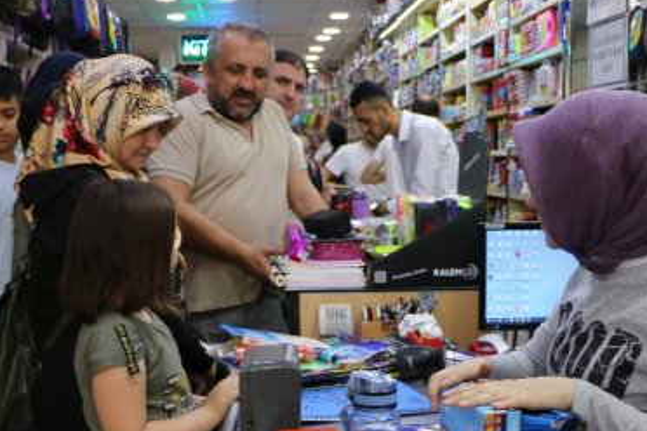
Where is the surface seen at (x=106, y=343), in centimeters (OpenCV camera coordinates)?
(-40, 24, 156)

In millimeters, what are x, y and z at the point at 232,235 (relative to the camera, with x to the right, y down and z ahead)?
(-297, 66, 2747)

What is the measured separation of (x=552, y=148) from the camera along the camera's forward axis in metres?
1.37

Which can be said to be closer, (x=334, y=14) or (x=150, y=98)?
(x=150, y=98)

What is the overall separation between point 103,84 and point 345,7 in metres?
9.94

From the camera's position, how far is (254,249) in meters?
2.61

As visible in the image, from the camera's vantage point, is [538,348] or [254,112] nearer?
[538,348]

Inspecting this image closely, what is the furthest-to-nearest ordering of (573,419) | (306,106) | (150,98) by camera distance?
(306,106)
(150,98)
(573,419)

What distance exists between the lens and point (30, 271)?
1847 millimetres

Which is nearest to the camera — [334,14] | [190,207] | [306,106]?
[190,207]

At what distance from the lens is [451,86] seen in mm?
7724

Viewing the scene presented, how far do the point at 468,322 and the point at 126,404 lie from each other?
1.18 m

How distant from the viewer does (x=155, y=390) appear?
167 centimetres

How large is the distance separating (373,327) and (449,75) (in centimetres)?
579

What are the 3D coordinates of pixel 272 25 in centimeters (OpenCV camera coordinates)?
(-78, -289, 1307)

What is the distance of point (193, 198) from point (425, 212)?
2.51 feet

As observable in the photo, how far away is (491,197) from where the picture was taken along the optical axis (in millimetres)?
6869

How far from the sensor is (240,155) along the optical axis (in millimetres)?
2816

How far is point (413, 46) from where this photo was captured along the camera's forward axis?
30.8 feet

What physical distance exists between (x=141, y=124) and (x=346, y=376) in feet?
2.54

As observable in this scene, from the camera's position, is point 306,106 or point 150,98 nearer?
point 150,98

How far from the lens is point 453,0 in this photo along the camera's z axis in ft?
25.2

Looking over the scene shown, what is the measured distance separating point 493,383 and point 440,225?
4.30 feet
